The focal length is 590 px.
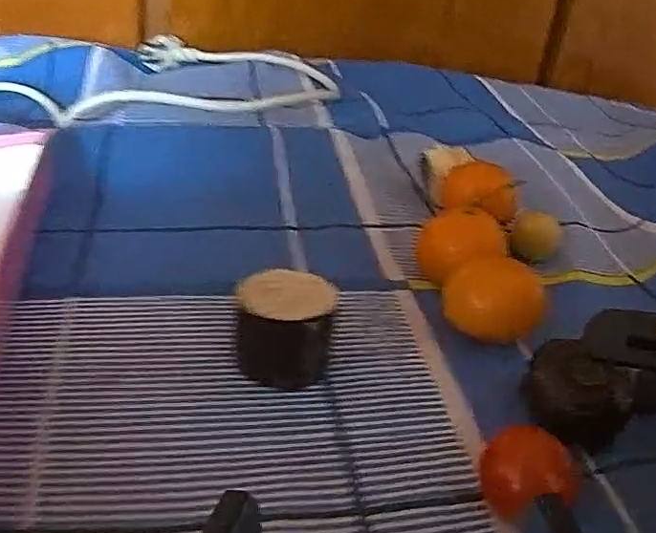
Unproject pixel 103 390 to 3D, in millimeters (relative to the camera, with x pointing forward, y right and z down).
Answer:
(179, -74, 38)

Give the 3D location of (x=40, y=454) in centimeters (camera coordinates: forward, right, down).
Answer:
(15.4, -8.7, 5.2)

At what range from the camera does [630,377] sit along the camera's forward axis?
17.9cm

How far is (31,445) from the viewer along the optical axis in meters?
0.156

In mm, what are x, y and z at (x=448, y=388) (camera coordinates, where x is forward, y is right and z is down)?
(197, 42, 42)

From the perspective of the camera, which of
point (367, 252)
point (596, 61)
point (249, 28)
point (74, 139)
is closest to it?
point (367, 252)

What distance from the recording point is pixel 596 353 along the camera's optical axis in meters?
0.177

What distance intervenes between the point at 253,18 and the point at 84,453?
42.5 cm

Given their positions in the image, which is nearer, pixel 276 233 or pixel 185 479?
pixel 185 479

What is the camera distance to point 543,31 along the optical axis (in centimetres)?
53.9

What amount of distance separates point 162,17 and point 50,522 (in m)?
0.442

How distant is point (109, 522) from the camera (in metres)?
0.138

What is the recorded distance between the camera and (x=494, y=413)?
188 mm

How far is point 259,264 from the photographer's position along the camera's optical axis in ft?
0.819

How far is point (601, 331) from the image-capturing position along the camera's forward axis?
7.02 inches

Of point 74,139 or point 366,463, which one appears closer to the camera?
point 366,463

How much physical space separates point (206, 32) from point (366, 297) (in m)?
0.349

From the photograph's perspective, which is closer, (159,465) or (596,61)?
(159,465)

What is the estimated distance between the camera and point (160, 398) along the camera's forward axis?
0.180m

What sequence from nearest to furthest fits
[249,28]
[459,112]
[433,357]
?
[433,357] → [459,112] → [249,28]

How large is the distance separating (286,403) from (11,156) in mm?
198

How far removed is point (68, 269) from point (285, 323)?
0.367 ft

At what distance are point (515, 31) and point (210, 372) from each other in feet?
1.615
